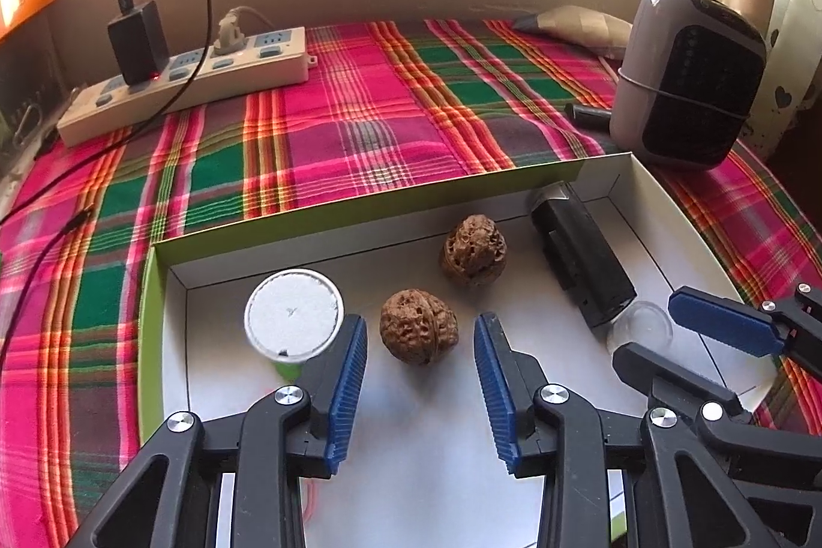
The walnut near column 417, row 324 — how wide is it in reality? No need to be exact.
approx. 26 millimetres
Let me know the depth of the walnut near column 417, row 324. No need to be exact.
approx. 123 millimetres
